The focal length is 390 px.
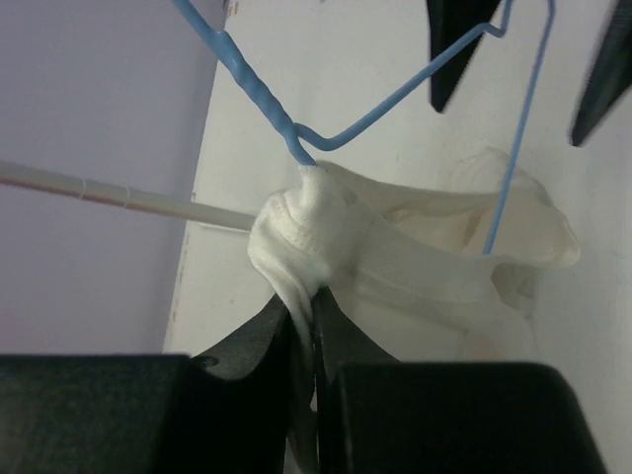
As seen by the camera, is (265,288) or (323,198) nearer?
(323,198)

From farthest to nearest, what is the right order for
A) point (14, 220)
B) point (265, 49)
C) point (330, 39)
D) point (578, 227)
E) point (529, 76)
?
point (265, 49), point (330, 39), point (14, 220), point (529, 76), point (578, 227)

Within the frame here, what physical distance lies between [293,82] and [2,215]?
0.48 m

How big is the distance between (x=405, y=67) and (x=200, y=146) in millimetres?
432

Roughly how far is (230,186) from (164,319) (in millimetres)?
294

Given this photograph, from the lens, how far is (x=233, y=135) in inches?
28.26

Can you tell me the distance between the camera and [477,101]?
47.2 centimetres

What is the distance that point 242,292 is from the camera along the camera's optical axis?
63.6 cm

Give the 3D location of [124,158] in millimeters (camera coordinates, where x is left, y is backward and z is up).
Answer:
(349, -675, 144)

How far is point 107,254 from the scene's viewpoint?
65.7 cm

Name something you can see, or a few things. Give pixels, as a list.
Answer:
- hanger (259, 89)

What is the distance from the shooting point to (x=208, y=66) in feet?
2.65

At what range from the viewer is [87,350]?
63.6cm

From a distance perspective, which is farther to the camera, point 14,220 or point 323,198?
point 14,220

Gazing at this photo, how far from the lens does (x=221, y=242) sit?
2.246 feet

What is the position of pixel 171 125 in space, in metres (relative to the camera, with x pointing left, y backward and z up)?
(0.295, -0.747, 0.223)

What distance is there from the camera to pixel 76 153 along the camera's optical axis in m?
0.61

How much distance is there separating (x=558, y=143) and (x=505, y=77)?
107 mm
